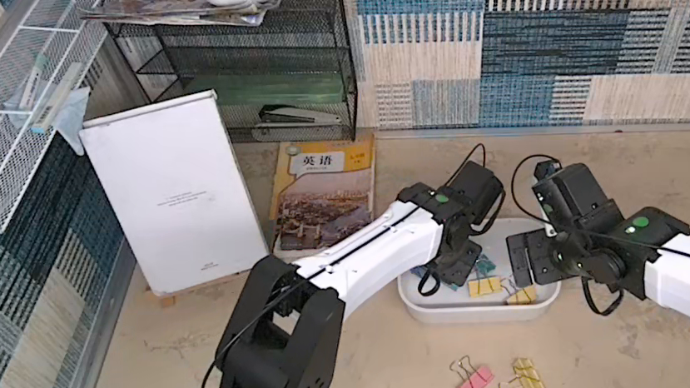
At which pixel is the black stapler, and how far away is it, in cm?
(275, 111), 112.4 cm
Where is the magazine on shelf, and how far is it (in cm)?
(183, 4), 91.7 cm
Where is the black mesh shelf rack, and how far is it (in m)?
(285, 77), 1.115 m
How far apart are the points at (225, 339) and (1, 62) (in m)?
0.50
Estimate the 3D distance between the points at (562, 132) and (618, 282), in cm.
69.6
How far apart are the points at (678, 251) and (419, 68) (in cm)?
69.1
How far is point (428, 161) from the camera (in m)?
1.19
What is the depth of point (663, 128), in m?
1.26
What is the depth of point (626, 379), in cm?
91.9
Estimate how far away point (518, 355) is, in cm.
93.3
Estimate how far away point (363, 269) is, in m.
0.59
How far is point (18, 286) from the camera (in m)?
0.86
